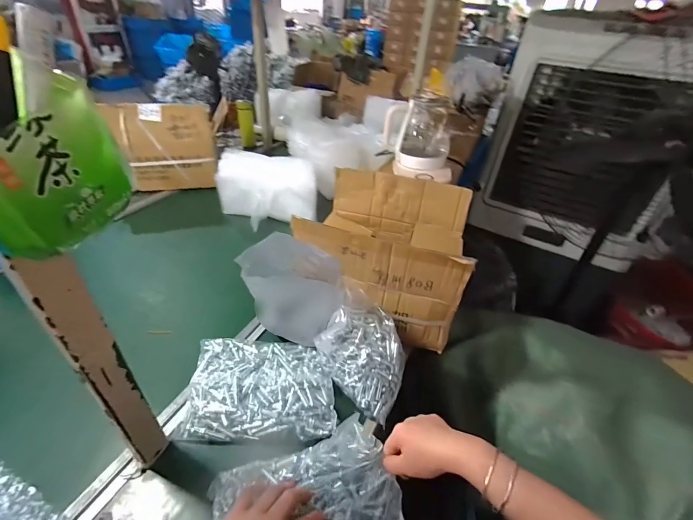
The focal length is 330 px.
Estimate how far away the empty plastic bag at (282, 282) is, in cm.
62.0
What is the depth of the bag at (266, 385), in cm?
58.6
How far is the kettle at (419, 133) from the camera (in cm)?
100.1
